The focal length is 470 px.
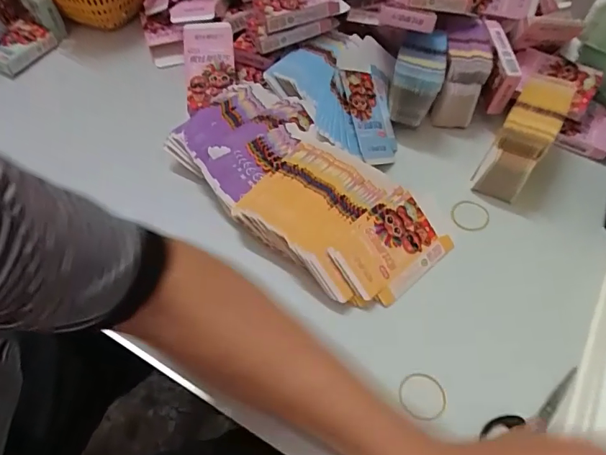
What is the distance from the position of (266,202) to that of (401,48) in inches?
10.83

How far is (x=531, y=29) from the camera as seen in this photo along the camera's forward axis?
1.986 ft

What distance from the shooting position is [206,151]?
0.547 metres

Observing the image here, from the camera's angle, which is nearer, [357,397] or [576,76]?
[357,397]

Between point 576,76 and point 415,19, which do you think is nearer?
point 415,19

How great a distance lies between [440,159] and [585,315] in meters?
0.247

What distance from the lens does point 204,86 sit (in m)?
0.629

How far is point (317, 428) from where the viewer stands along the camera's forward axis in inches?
11.77

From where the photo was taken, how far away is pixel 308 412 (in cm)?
30.0

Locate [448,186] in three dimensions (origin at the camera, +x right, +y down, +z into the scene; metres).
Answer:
(0.180, -0.051, 0.589)

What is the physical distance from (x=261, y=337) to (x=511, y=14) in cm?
54.3

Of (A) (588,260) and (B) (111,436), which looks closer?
(A) (588,260)

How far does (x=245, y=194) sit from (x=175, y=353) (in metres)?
0.240

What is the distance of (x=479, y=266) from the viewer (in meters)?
0.521

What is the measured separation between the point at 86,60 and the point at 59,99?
0.071 metres

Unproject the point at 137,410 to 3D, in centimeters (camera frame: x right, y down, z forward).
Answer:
(-37.0, 40.7, 105.7)

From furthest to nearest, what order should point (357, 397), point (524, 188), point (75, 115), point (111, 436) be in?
point (111, 436) → point (75, 115) → point (524, 188) → point (357, 397)

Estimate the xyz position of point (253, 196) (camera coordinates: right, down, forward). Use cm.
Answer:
(-5.5, -3.4, 52.7)

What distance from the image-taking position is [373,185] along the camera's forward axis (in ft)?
1.702

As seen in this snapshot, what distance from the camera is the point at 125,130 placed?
2.241 feet

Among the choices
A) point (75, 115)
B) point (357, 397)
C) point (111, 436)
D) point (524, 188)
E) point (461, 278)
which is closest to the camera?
point (357, 397)

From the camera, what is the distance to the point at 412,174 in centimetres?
60.3

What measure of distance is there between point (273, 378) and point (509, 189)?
1.282 ft
